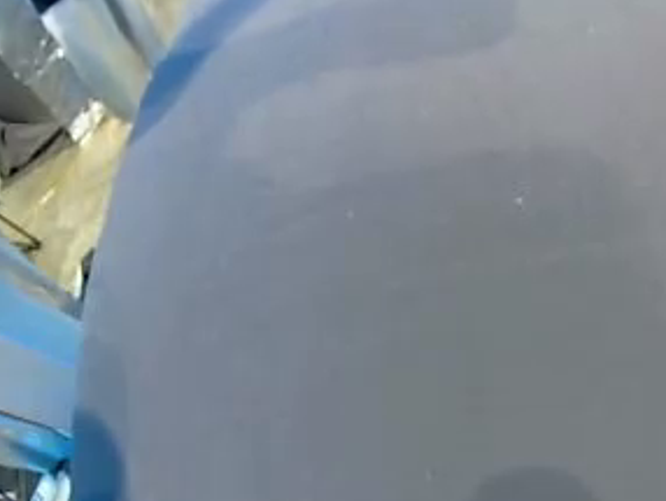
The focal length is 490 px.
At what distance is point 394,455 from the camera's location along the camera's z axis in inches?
9.33

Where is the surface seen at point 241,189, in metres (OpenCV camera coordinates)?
(-0.073, -0.049, 0.383)

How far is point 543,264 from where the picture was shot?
258 mm

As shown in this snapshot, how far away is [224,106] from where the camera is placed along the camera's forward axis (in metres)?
0.46

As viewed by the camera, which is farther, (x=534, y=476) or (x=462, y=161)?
(x=462, y=161)

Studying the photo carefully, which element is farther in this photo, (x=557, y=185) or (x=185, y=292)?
(x=185, y=292)

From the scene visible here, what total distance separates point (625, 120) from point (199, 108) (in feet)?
1.26

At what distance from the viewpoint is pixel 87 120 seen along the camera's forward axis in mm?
2289

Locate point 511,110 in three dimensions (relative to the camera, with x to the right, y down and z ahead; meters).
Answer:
(0.120, -0.104, 0.326)

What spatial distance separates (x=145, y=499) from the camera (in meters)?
0.28

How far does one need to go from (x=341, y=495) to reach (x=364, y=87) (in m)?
0.31

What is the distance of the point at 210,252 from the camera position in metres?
0.36

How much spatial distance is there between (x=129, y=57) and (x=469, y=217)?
184.7 centimetres

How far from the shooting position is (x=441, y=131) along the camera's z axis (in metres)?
0.34

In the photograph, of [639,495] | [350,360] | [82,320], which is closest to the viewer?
[639,495]

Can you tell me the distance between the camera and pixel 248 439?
0.904ft

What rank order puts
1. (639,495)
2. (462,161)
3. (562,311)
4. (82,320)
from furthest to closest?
(82,320), (462,161), (562,311), (639,495)

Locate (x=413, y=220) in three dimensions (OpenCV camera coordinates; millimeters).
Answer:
(50, -19, 306)

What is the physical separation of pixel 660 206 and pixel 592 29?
0.19 m

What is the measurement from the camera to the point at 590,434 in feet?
0.67

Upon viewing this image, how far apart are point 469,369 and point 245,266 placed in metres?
0.17

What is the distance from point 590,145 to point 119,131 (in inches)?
88.96

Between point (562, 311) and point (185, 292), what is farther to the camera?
point (185, 292)
